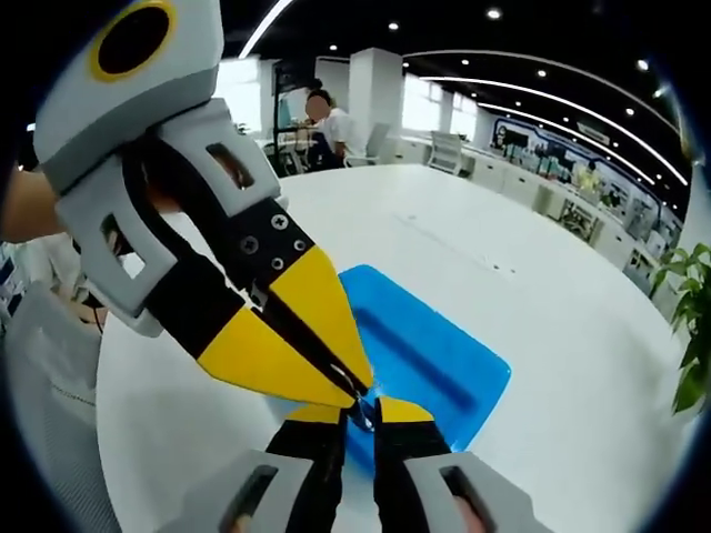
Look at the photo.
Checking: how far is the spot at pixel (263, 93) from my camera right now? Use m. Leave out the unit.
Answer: 2.840
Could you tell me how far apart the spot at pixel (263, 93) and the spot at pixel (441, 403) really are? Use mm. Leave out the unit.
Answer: 4644
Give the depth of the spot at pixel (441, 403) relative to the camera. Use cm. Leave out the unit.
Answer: 17.1
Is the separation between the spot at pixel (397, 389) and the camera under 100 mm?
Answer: no
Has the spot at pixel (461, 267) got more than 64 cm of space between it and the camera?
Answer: no
